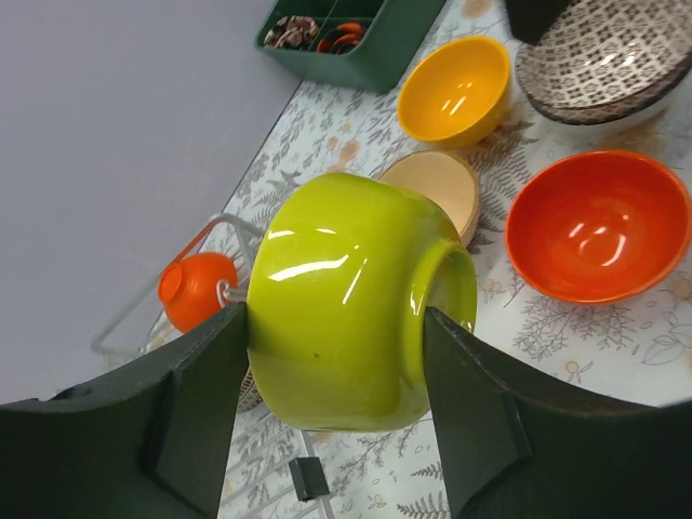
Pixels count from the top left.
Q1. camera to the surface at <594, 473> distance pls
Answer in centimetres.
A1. 5.2 centimetres.

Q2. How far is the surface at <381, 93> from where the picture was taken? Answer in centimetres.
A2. 53.0 centimetres.

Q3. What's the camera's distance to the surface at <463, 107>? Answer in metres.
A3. 0.422 metres.

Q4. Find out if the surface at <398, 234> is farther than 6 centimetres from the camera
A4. Yes.

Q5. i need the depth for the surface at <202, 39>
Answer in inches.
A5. 22.6 inches.

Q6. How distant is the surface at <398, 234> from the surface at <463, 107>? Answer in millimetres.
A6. 337 millimetres.

